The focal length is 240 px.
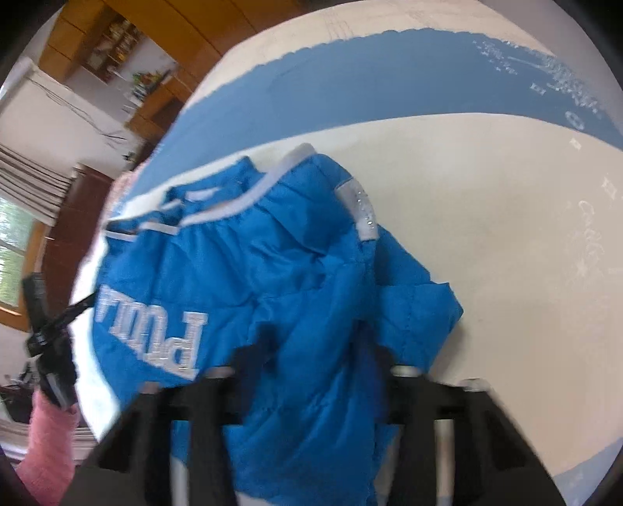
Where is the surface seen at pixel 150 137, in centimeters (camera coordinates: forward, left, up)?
(207.9, 188.8, 148.5)

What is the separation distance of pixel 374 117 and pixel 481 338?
21.8cm

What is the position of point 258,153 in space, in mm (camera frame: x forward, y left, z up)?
(261, 62, 132)

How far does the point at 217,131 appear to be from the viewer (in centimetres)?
33.2

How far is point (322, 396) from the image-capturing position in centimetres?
10.7

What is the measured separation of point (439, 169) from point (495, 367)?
153 mm

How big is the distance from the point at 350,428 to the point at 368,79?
0.345 meters

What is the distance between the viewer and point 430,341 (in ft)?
0.359

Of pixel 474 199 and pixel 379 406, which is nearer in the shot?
pixel 379 406

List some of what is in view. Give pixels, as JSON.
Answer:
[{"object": "pink sleeve", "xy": [47, 448]}]

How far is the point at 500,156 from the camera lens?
0.141 meters

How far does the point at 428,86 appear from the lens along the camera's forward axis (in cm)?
19.1

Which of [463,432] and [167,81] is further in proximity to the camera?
[167,81]

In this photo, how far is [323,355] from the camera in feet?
0.357

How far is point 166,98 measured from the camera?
1615 millimetres

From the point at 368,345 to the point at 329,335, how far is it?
21 millimetres

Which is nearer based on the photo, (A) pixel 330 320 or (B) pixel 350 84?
(A) pixel 330 320

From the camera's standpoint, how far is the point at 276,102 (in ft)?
0.941
